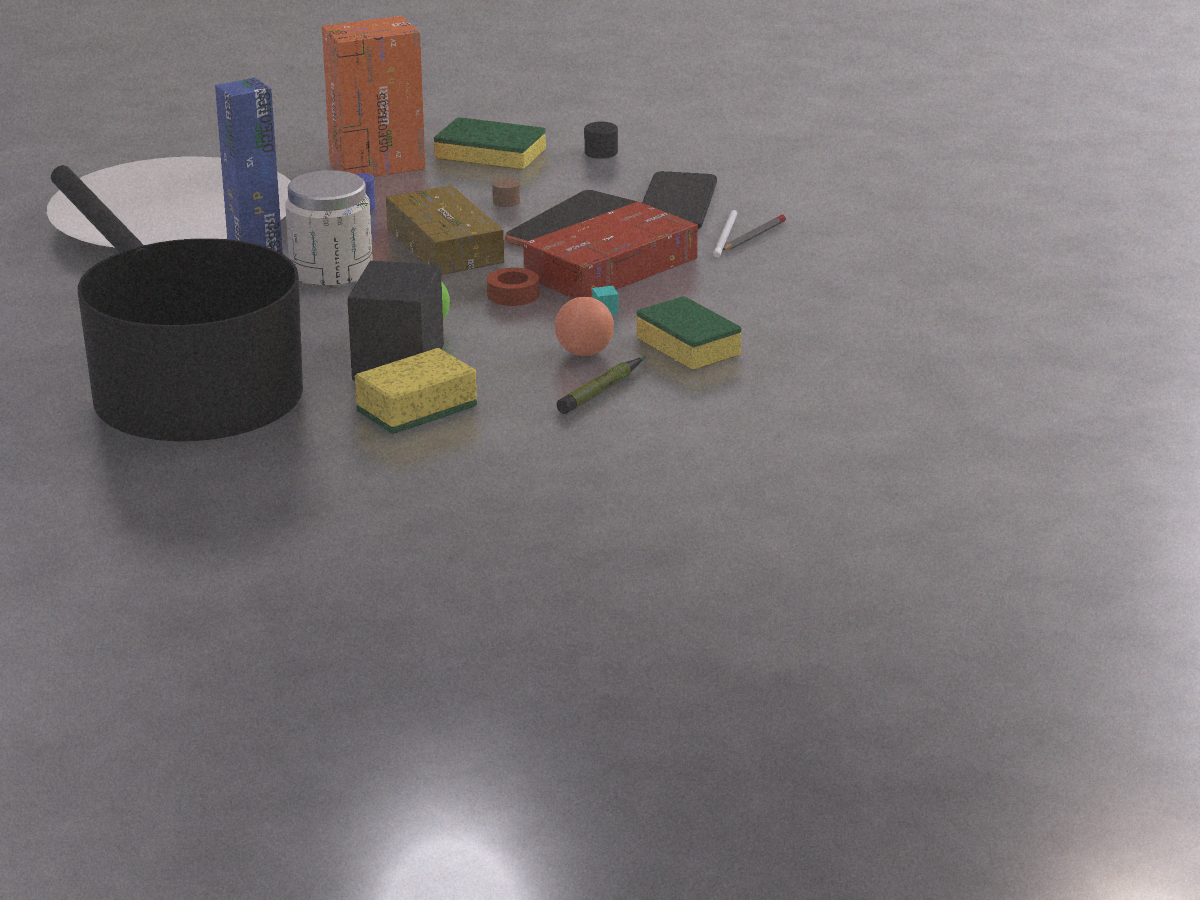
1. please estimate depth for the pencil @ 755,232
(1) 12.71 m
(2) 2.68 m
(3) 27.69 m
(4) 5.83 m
(2) 2.68 m
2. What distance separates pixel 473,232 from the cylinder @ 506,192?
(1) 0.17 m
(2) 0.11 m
(1) 0.17 m
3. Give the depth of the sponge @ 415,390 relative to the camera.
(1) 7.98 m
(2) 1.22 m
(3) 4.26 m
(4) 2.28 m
(4) 2.28 m
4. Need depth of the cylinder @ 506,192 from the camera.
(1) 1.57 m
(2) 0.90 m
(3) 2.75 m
(3) 2.75 m
